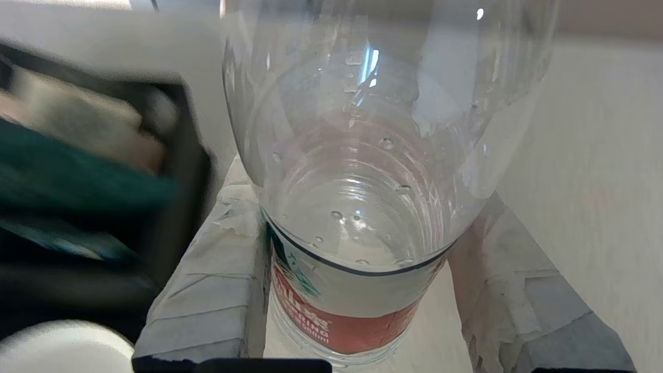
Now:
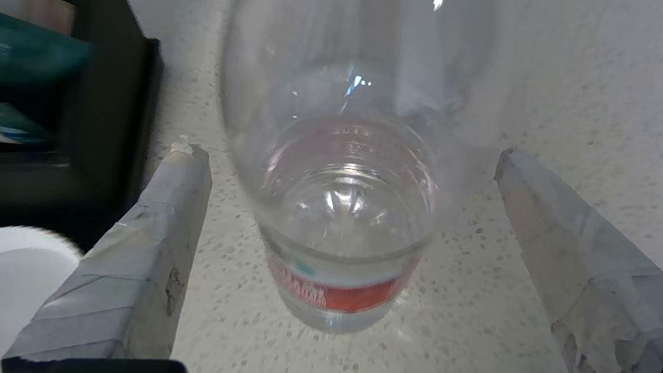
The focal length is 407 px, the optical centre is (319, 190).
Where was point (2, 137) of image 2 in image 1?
[95, 255]
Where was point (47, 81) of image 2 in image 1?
[138, 209]
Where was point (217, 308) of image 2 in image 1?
out of view
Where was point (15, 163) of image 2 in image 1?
[103, 277]
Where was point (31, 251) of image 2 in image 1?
[95, 346]
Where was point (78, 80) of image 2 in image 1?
[161, 207]
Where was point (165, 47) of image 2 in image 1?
[217, 155]
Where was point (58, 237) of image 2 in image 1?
[122, 336]
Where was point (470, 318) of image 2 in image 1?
out of view
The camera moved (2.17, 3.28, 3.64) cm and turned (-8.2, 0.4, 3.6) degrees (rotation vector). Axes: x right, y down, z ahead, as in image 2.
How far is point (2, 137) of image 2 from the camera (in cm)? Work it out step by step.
Same point in image 1: (95, 255)
Lens distortion: small
Without the rotation = (95, 255) rotated by (8.2, -0.4, -3.6) degrees = (97, 210)
Parallax in x = 97 - 2 = 95 px
Pixels from centre = 97 - 319 = -222 px
Depth = (focal length * move right - pixels from centre * move ahead) / parallax = (407 * 2.17 - (-222) * 3.64) / 95 = (883.19 - (-808.08)) / 95 = 1691.27 / 95 = 17.8 cm
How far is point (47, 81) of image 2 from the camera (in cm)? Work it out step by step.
Same point in image 1: (138, 209)
Lens distortion: small
Without the rotation = (138, 209) rotated by (8.2, -0.4, -3.6) degrees = (134, 162)
Parallax in x = 134 - 47 = 87 px
Pixels from centre = 134 - 319 = -185 px
Depth = (focal length * move right - pixels from centre * move ahead) / parallax = (407 * 2.17 - (-185) * 3.64) / 87 = (883.19 - (-673.4)) / 87 = 1556.59 / 87 = 17.9 cm
